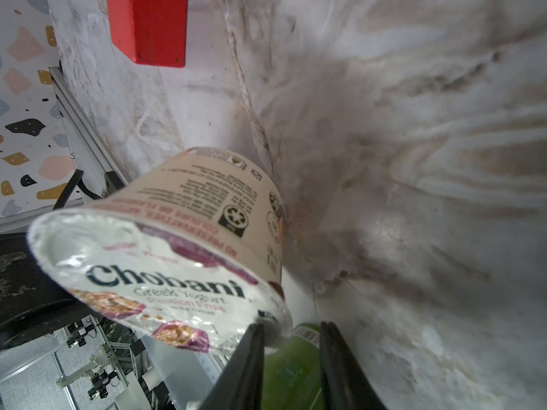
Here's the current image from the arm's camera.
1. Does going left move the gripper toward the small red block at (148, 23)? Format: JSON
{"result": true}
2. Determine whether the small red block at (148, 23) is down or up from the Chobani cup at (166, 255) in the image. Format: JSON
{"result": "up"}
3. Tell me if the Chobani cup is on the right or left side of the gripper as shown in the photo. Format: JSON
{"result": "left"}
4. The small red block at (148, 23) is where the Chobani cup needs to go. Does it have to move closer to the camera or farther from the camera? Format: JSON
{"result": "farther"}
